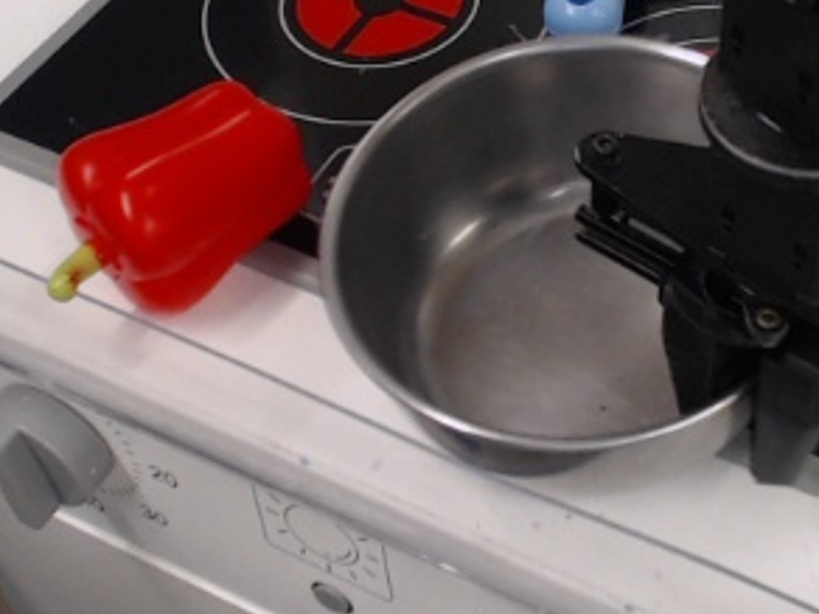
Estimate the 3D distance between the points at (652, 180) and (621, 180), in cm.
0.7
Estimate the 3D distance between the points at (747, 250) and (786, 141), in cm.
3.9
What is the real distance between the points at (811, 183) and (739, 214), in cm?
3.1
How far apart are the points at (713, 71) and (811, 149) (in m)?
0.03
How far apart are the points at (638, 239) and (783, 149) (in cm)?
7.5
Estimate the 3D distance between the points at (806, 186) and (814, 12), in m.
0.04
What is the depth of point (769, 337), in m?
0.36
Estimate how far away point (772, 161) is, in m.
0.30
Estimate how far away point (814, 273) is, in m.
0.33
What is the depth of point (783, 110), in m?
0.30
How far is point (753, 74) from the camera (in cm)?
30.7
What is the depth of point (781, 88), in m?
0.30
